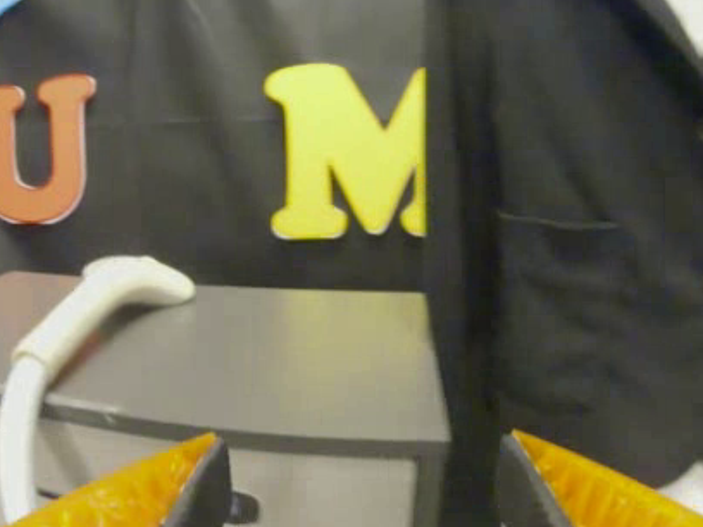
Input: What depth would a depth sensor at the camera report for the jacket at [655, 167]?
Output: Looks like 339 mm.
Input: Measure how far the jacket at [655, 167] and the cabinet at [224, 409] are from each other.
Output: I get 336 mm.
Input: Is the cabinet at [224, 409] less than 700 mm away from where the picture was taken? (Y/N)
Output: Y
Input: Estimate how far point [540, 83] lies from point [688, 434] in the physical scene.
Output: About 315 mm.
Input: How far is point [567, 476] located from point [74, 433]?
Output: It comes to 308 mm.
Input: For point [350, 321] and point [74, 433], whose distance to the camera is larger?
Output: Point [350, 321] is further.
Input: Give an estimate of the distance between point [7, 150] and point [350, 321].
Output: Just about 781 mm.
